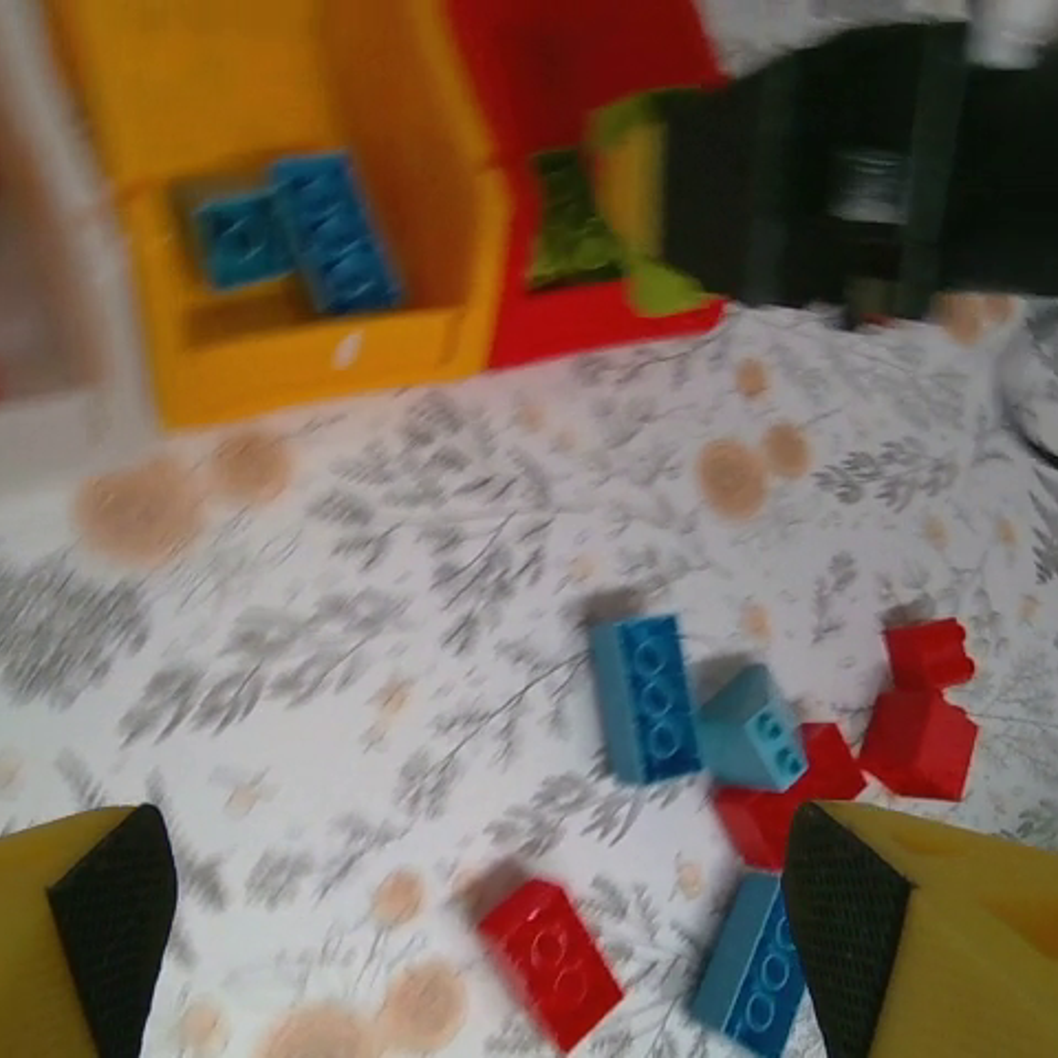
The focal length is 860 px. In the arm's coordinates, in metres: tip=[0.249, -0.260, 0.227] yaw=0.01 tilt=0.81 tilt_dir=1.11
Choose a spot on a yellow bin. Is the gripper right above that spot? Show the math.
Yellow bin: pixel (411, 166)
Going straight down, the gripper lands at: (196, 784)
Error right in the image ~ 0.054 m
Error up in the image ~ 0.215 m
Image right, in the arm's axes = (cos(yaw), sin(yaw)) = (cos(0.01), sin(0.01)) = (1.000, 0.010)
Image up, in the arm's axes = (-sin(yaw), cos(yaw)) = (-0.010, 1.000)
Move = error right * image right + error up * image up = 0.054 * (1.000, 0.010) + 0.215 * (-0.010, 1.000) = (0.052, 0.216) m
New position = tip + move = (0.249, -0.260) + (0.052, 0.216) = (0.301, -0.044) m
Length of the move = sqrt(0.052**2 + 0.216**2) = 0.222 m
Lined up (within 0.02 m)? 0.222 >= 0.02, so no
